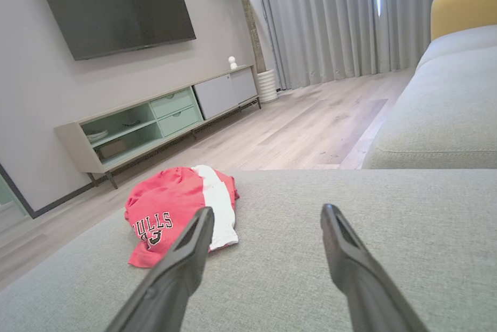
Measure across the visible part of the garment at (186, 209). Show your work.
Actual size: about 14.7 cm
Edges: (130, 225), (236, 197)
Apparent size = sqrt((236 - 130)^2 + (225 - 197)^2) = 110 px
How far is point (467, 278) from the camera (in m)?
0.188
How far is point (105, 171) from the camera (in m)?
1.778
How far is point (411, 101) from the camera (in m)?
0.701
